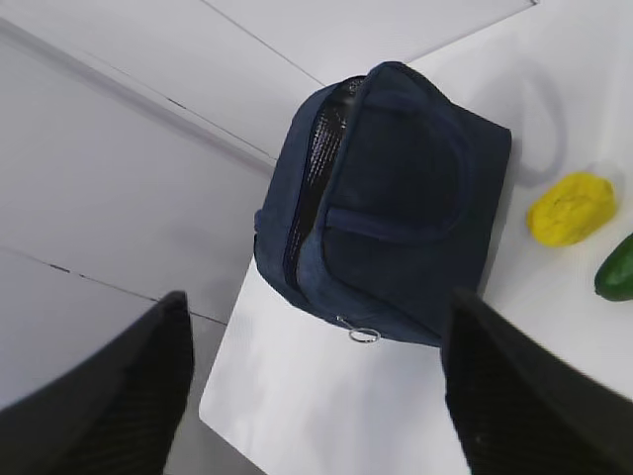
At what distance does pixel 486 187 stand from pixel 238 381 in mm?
514

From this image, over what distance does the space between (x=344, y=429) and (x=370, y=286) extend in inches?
8.81

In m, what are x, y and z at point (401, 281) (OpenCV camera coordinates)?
(0.071, 0.053, 0.416)

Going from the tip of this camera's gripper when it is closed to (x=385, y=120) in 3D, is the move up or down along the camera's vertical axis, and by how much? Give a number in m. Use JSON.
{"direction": "up", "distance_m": 0.108}

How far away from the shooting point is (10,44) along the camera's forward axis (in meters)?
1.093

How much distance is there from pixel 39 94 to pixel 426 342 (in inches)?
42.19

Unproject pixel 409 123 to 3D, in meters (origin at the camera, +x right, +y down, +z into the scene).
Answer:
(0.076, -0.080, 0.404)

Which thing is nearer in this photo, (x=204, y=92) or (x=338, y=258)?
(x=338, y=258)

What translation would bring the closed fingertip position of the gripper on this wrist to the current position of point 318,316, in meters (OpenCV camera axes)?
(0.001, 0.066, 0.335)

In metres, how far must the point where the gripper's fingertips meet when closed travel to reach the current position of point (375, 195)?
0.275

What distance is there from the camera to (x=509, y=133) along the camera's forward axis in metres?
0.510

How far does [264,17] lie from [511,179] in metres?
0.494

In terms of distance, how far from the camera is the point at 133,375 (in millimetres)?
85

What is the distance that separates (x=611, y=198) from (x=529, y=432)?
0.366 meters

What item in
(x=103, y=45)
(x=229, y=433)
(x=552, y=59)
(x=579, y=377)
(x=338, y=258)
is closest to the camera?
(x=579, y=377)

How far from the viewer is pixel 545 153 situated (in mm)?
475

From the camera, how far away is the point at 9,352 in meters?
1.075

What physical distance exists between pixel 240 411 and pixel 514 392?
722 mm

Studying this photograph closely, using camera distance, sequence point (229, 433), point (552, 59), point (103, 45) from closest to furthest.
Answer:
point (552, 59)
point (229, 433)
point (103, 45)

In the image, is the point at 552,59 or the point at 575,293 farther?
the point at 552,59

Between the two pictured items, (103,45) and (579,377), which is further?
(103,45)

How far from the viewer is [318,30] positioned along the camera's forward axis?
0.767m

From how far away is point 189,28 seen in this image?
881 millimetres

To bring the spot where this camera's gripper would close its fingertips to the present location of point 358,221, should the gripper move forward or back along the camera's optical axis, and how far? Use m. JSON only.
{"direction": "forward", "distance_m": 0.253}

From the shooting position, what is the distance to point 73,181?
3.768ft

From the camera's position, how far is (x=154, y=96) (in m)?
1.209

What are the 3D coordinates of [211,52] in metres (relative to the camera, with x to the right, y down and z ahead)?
(-0.207, -0.320, 0.939)
